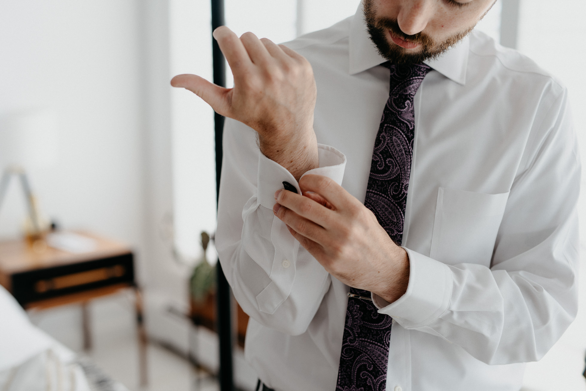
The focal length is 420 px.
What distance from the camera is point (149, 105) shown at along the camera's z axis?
2771 millimetres

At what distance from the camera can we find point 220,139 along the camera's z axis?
87cm

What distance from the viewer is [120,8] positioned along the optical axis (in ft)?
8.38

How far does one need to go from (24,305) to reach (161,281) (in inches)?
35.2

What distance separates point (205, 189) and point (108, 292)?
0.78 metres

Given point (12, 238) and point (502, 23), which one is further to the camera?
point (12, 238)

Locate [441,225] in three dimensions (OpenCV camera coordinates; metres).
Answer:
(0.23, 0.05, 0.66)

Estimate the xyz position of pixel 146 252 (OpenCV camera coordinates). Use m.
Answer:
(-1.02, 0.39, 2.90)

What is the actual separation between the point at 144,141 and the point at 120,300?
3.53 feet

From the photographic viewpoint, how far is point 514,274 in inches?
25.6

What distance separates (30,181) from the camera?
7.83 ft

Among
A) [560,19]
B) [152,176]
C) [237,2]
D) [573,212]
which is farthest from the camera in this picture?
[152,176]

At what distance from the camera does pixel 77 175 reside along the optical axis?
2.53 metres

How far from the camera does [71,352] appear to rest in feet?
4.64

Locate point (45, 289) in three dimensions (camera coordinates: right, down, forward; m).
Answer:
(-1.23, 0.47, 2.09)

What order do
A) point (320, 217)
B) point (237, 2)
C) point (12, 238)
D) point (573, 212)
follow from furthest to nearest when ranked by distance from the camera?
point (12, 238) → point (237, 2) → point (573, 212) → point (320, 217)

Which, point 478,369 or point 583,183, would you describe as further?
point 583,183

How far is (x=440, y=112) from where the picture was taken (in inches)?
27.5

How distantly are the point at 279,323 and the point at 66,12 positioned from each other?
2.45m

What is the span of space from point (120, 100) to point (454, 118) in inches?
95.7

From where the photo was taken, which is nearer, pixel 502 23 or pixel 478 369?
pixel 478 369

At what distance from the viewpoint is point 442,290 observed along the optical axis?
573 millimetres

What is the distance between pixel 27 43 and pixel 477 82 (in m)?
2.40
